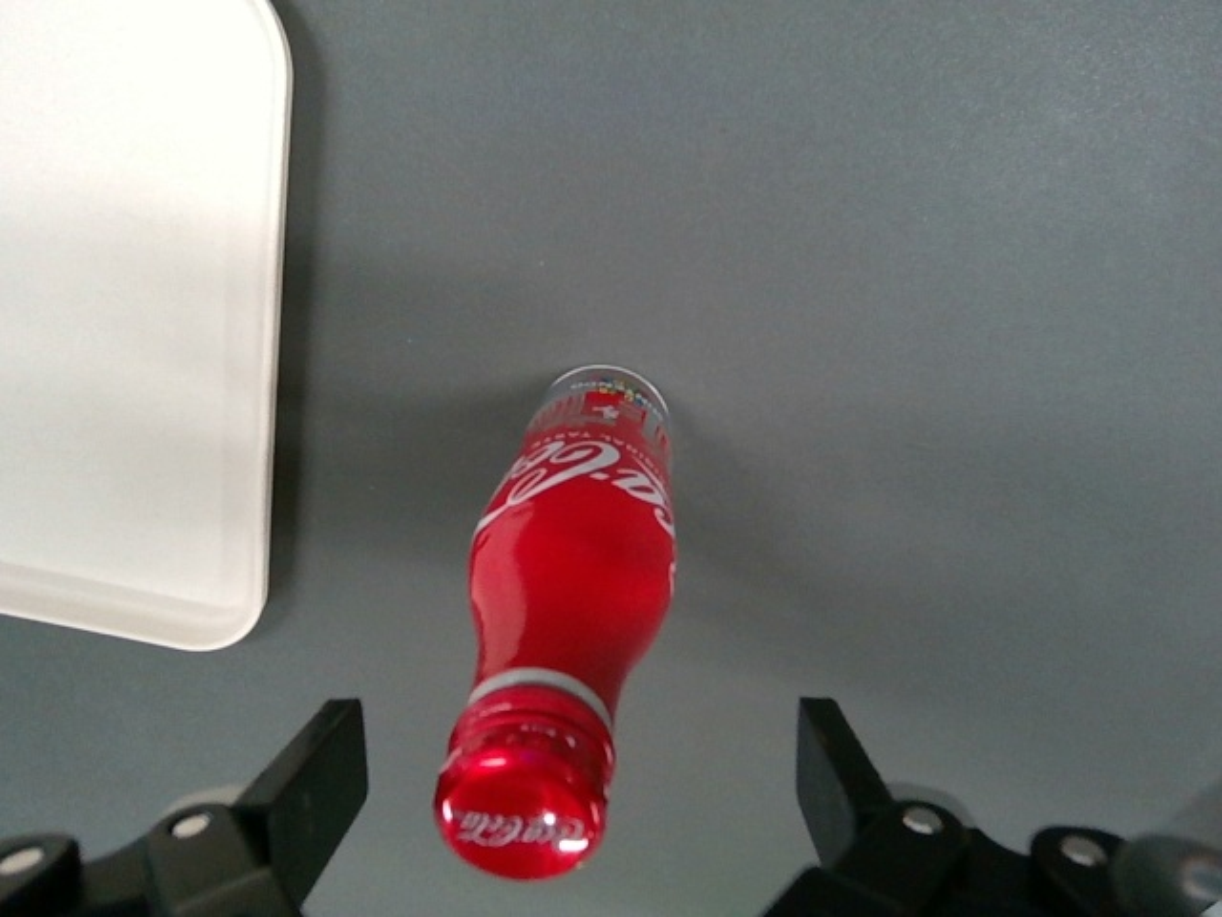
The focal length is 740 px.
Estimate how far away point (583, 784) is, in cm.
11.3
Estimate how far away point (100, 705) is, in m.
0.345
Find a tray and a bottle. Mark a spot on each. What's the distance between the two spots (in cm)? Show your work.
Tray: at (146, 106), depth ~ 24.6 cm
Bottle: at (569, 572), depth ~ 15.3 cm
Offset in the image plane ~ 20.7 cm
Depth offset = 24.6 - 15.3 = 9.3 cm
Straight-line distance = sqrt(offset in the image plane**2 + depth offset**2) = sqrt(20.7**2 + 9.3**2) = 22.7 cm
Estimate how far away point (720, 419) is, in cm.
28.4
